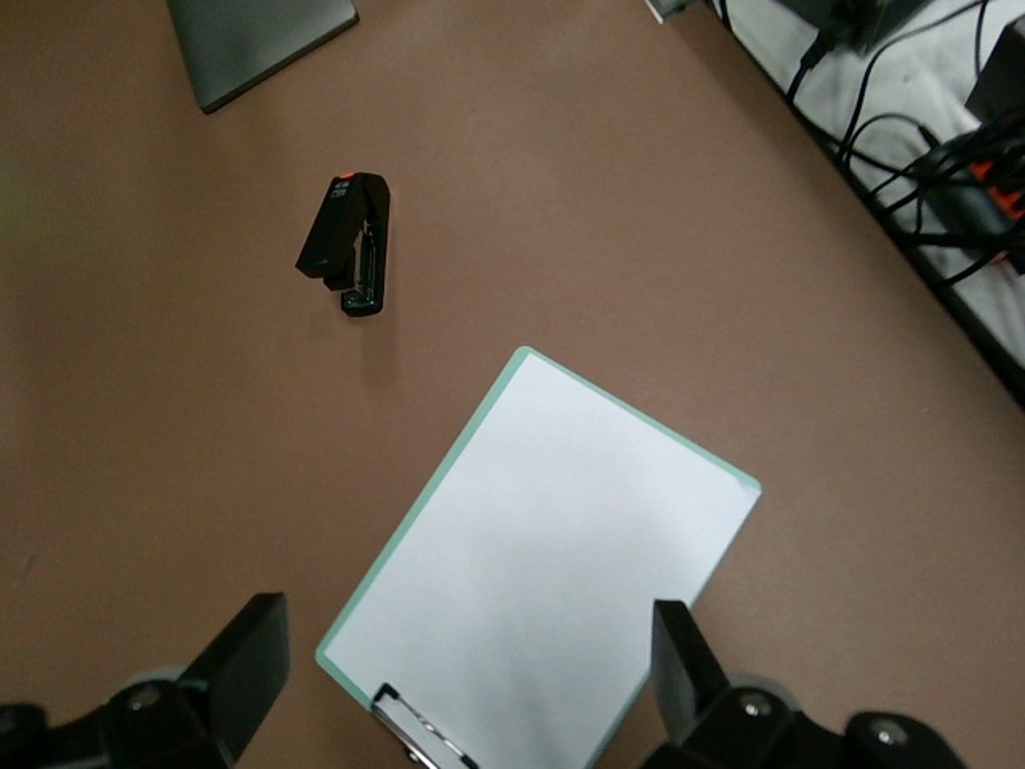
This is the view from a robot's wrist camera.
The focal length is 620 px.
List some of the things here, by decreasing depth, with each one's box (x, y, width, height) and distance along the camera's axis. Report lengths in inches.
1. black stapler: [296, 173, 95, 144]; 20.5 in
2. clipboard with white paper: [316, 348, 445, 421]; 18.3 in

